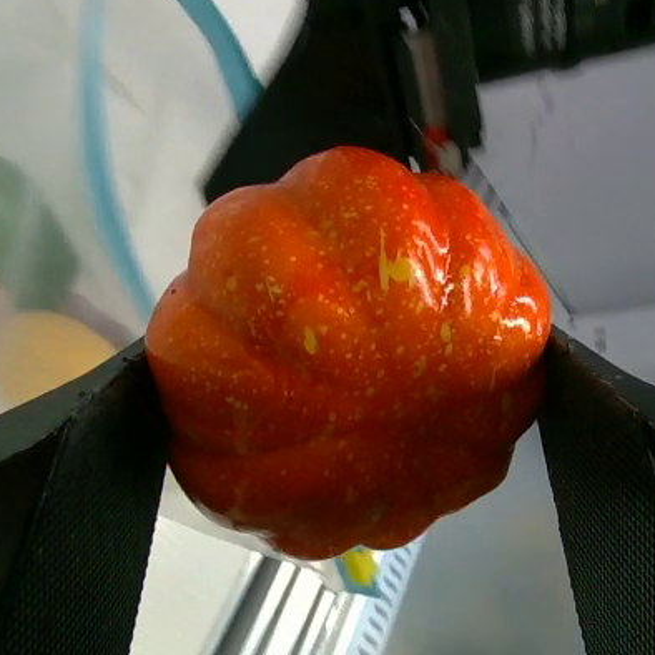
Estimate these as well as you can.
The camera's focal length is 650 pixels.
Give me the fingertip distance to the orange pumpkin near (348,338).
About 41 millimetres from the orange pumpkin near (348,338).
